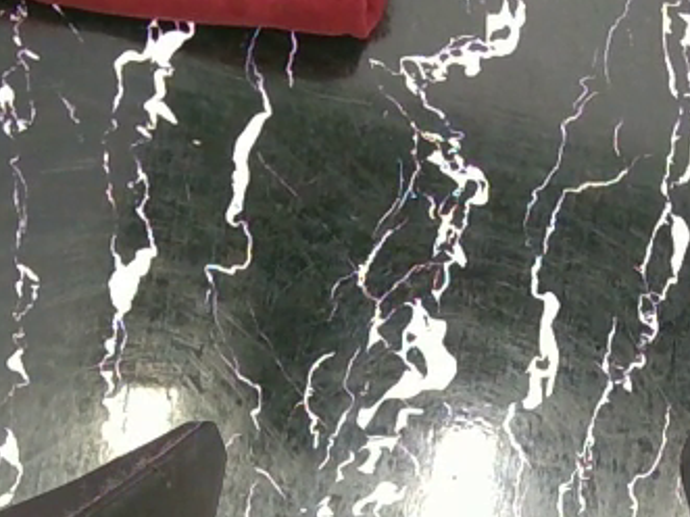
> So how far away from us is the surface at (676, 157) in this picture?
Somewhere near 36.9 cm.
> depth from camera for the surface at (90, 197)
Looks like 34.5 cm.
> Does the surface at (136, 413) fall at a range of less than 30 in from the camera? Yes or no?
yes
